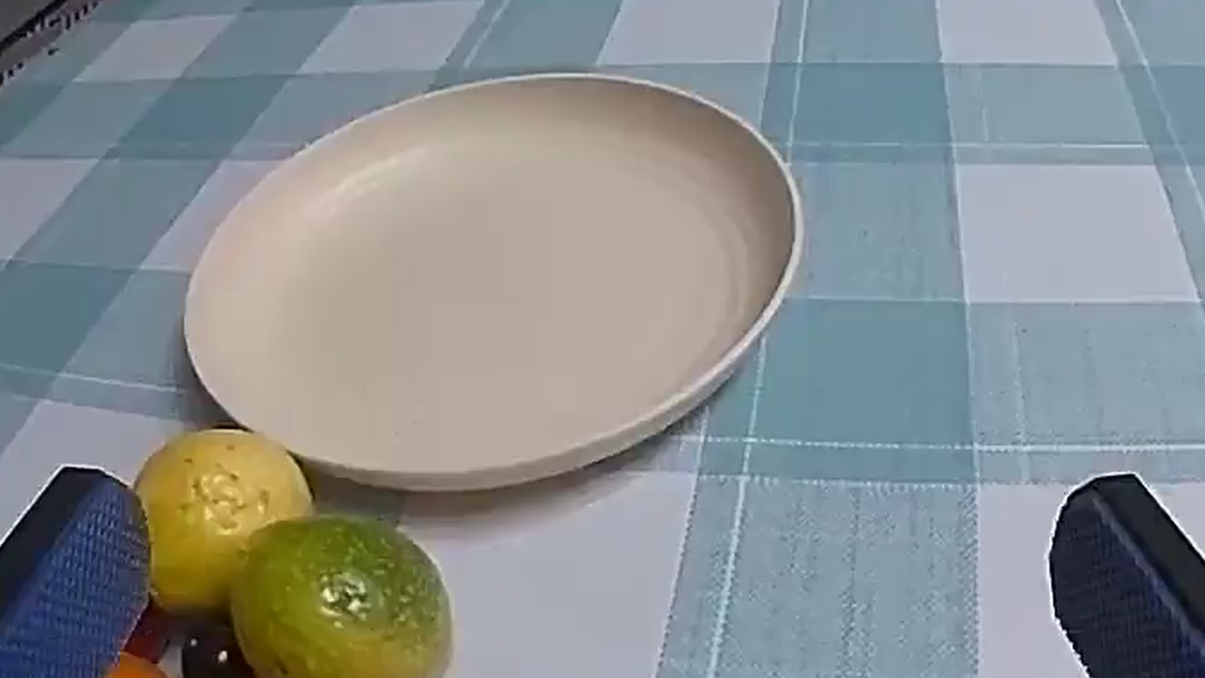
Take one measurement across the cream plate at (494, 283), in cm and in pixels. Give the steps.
Actual span ≈ 20.2 cm
Edges: (192, 359), (798, 207)
Apparent span = sqrt((798 - 192)^2 + (359 - 207)^2) = 625 px
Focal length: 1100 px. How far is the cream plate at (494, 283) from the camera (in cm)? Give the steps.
Distance = focal length * actual span / apparent span = 1100 * 20.2 / 625 = 35.6 cm
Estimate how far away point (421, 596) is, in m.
0.237
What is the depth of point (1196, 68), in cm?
43.3
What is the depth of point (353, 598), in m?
0.227
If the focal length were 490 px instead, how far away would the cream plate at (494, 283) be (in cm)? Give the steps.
Distance = focal length * actual span / apparent span = 490 * 20.2 / 625 = 15.8 cm
